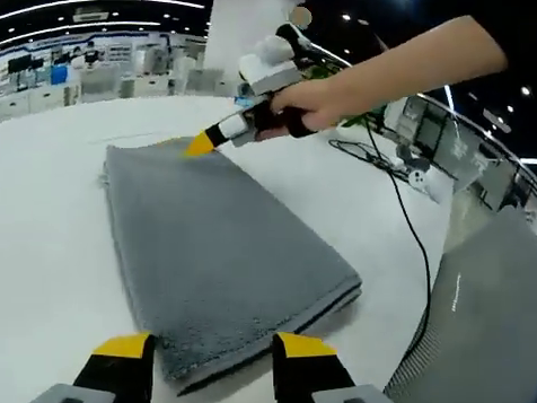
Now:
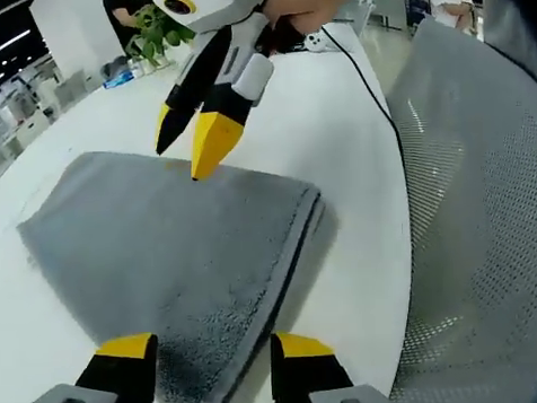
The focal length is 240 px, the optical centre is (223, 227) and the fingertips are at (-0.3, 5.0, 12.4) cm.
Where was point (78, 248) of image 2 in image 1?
[155, 201]
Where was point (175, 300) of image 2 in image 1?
[213, 287]
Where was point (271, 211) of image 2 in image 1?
[319, 274]
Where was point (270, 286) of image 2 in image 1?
[294, 319]
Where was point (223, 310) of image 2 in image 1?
[252, 315]
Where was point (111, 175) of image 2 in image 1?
[209, 168]
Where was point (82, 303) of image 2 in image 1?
[134, 247]
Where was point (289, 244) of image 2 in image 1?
[321, 302]
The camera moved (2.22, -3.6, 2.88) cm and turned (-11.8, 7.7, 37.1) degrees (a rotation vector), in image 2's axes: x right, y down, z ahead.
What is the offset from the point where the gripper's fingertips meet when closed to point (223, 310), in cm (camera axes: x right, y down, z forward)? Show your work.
Match in image 1: (252, 315)
Lens distortion: small
With the camera's turn undone = (252, 315) rotated by (11.8, -7.7, -37.1) degrees = (250, 241)
Shift in y = 241 - 310 = -69 px
Pixels from centre = 241 - 227 = 14 px
Depth = (focal length · move down - pixels from centre · move ahead) / shift = (240 · (-3.6) - 14 · 2.88) / (-69) = (-864 - 40.32) / (-69) = -904.32 / (-69) = 13.1 cm
Right of the camera ≈ 0.0 cm
Down from the camera ≈ 4.7 cm
From the fingertips = (right, down, depth) - fingertips = (0.0, 4.7, 13.1) - (-0.3, 5.0, 12.4) = (0.3, -0.3, 0.7) cm
Between the fingers? maybe
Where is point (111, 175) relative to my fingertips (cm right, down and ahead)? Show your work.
Match in image 1: (209, 168)
Lens distortion: too large to triangulate
Depth by eye ≈ 26.9 cm
Right of the camera ≈ -13.9 cm
Down from the camera ≈ -6.4 cm
From the fingertips = (right, down, depth) - fingertips = (-13.9, -6.4, 26.9) - (-0.3, 5.0, 12.4) = (-13.6, -11.4, 14.5) cm
Between the fingers? no
